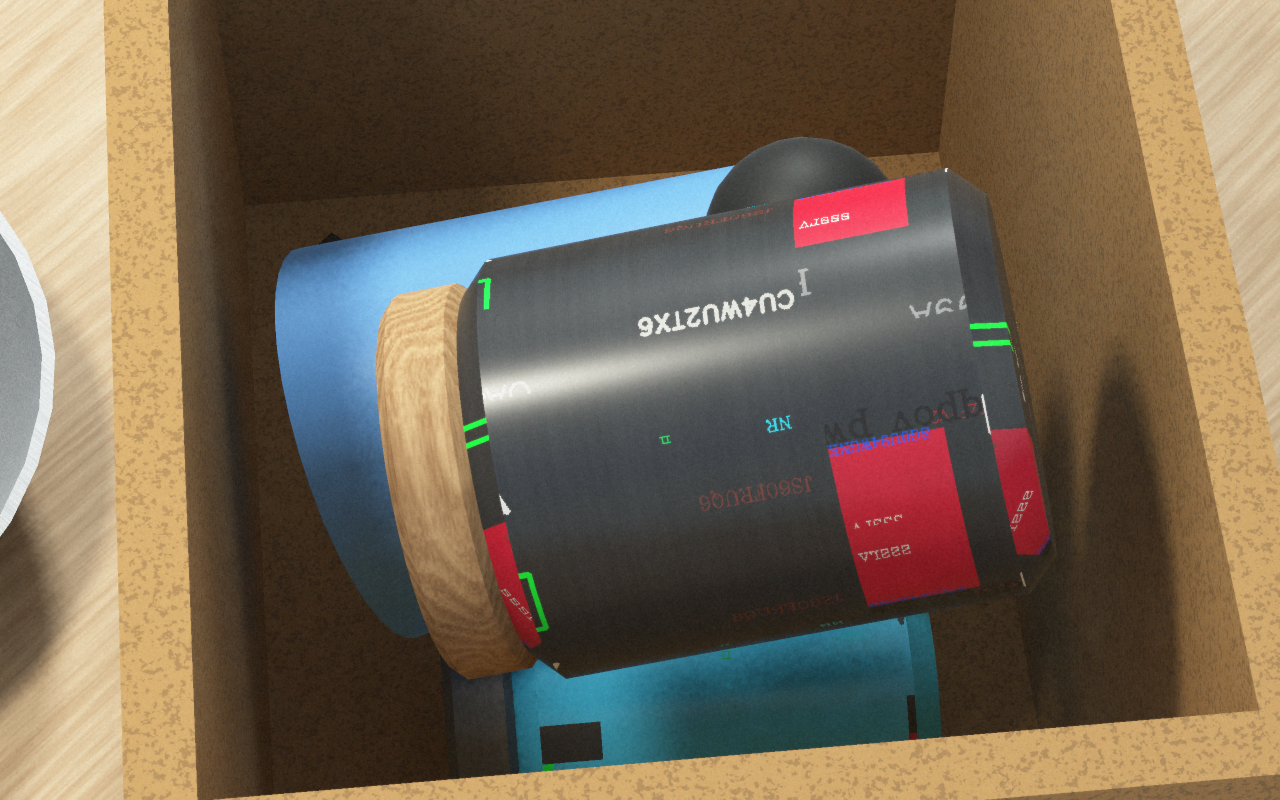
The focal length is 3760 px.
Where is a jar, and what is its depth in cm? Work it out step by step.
Pixel: (715, 433)
Opposite edges: (390, 494), (1025, 373)
Size in pixels = √((1025 − 390)² + (494 − 373)²) = 646 px
Actual size ≈ 11.4 cm
Distance = focal length × actual size ÷ size in pixels = 3760 × 11.4 ÷ 646 = 66.4 cm
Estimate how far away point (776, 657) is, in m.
0.809
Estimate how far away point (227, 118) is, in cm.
89.4
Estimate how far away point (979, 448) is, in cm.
64.7
